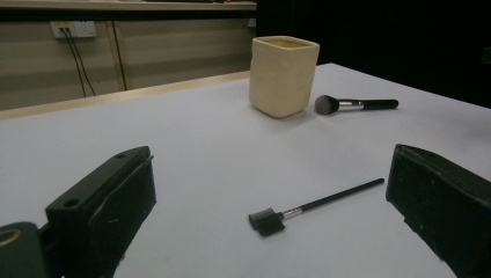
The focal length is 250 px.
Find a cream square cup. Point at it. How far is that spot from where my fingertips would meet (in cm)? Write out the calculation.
Where the fingertips would meet: at (267, 155), depth ≈ 11.4 cm
Cream square cup: at (284, 63), depth ≈ 34.3 cm
Forward = object depth - fingertip depth = 34.3 - 11.4 = 22.9 cm
Right of the fingertips ≈ 4.3 cm
Down from the fingertips ≈ -11.1 cm
Total distance = sqrt(forward^2 + right^2 + down^2) = sqrt(22.9^2 + 4.3^2 + (-11.1)^2) = 25.8 cm
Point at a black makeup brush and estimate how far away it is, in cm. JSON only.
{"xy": [264, 220], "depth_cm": 21.6}
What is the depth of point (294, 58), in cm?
34.3
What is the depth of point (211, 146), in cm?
31.8
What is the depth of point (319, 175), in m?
0.283
